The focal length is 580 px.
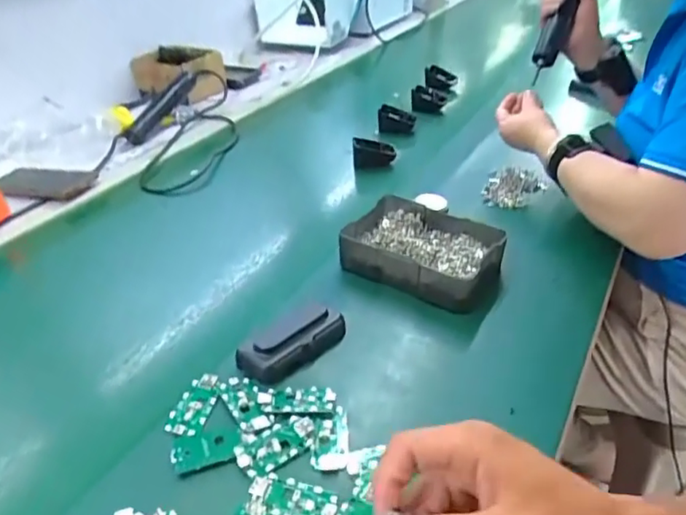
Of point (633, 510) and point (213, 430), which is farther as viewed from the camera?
point (213, 430)

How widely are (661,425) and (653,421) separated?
0.034 ft

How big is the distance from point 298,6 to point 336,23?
157 mm

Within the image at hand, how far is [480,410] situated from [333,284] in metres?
0.211

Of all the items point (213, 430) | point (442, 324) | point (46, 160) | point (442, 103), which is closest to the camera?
point (213, 430)

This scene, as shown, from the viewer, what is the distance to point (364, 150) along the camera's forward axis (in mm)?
892

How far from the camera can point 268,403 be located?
48.9 cm

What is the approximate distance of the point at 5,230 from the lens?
2.615ft

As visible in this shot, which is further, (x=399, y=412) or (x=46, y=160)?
(x=46, y=160)

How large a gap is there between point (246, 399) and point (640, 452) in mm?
746

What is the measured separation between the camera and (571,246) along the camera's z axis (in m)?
0.744

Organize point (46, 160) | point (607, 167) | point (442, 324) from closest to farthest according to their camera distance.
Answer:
point (442, 324), point (607, 167), point (46, 160)

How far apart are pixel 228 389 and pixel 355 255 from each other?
206 mm

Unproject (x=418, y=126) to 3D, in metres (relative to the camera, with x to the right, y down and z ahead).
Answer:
(0.136, -0.234, 1.033)

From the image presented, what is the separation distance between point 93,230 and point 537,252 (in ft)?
2.119

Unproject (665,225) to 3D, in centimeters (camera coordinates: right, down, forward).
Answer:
(33.7, -3.3, 60.3)

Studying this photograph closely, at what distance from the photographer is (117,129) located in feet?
3.409

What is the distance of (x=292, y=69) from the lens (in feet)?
4.790

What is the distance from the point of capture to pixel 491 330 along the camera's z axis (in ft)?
1.952

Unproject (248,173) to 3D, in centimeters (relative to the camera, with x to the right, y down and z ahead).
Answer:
(-16.8, -15.0, 102.7)

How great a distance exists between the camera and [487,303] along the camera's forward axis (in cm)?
60.3

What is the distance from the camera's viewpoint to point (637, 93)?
0.746 m
